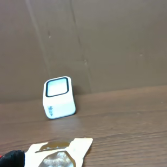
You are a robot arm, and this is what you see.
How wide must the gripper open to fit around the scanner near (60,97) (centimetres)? 9.2 cm
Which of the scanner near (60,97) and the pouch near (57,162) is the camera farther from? the scanner
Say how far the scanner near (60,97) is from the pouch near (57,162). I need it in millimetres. 232 mm
